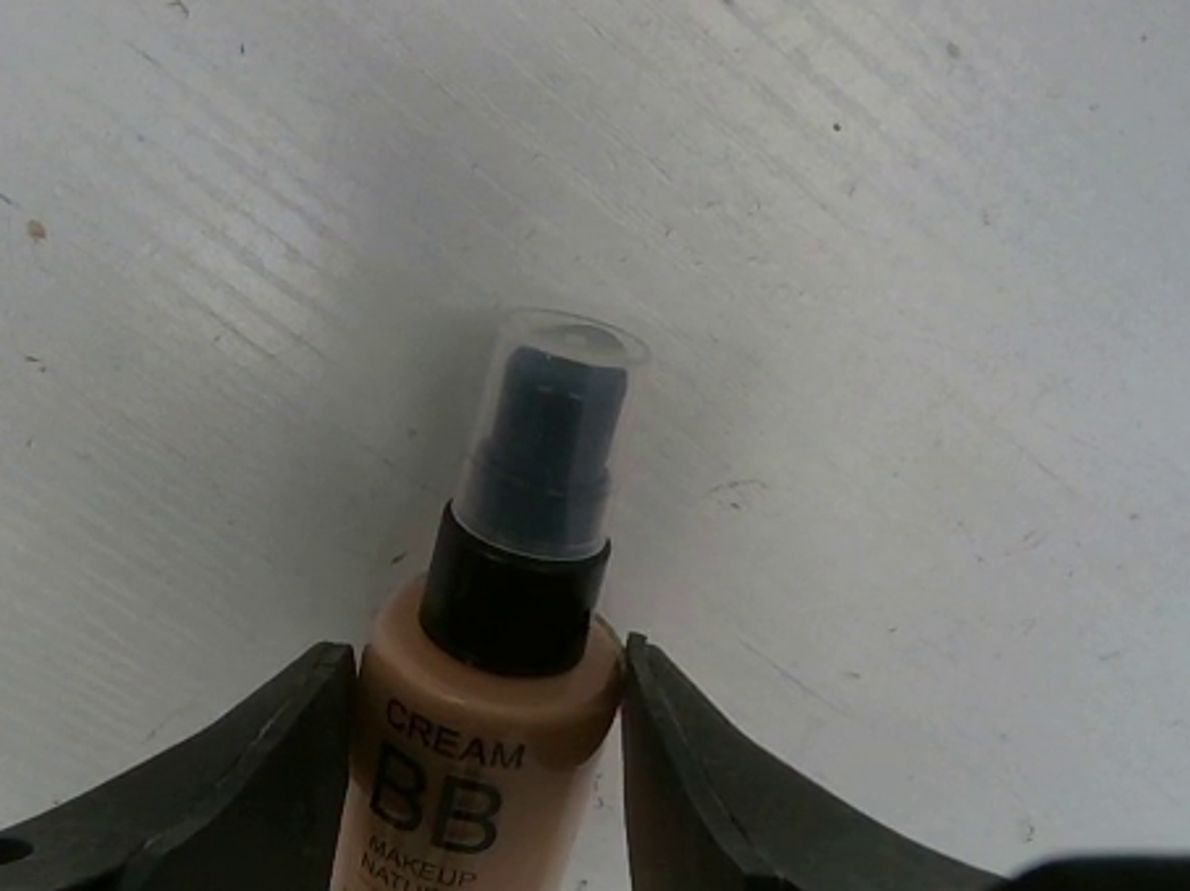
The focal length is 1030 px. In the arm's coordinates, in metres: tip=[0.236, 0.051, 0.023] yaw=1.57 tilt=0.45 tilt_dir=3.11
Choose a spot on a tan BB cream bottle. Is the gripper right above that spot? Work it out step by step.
Tan BB cream bottle: pixel (475, 800)
Going straight down, the gripper lands at: (486, 664)
Offset right in the image ≈ -0.001 m
Offset up in the image ≈ -0.007 m
Image right, in the arm's axes = (cos(yaw), sin(yaw)) = (cos(1.57), sin(1.57)) = (0.001, 1.000)
Image up, in the arm's axes = (-sin(yaw), cos(yaw)) = (-1.000, 0.001)
Move = offset right × image right + offset up × image up = -0.001 × (0.001, 1.000) + (-0.007) × (-1.000, 0.001) = (0.007, -0.001) m
Goal = tip + move = (0.236, 0.051) + (0.007, -0.001) = (0.243, 0.050) m
Length of the move = √(0.007² + (-0.001)²) = 0.007 m
Lined up (within 0.02 m)? 0.007 < 0.02, so yes
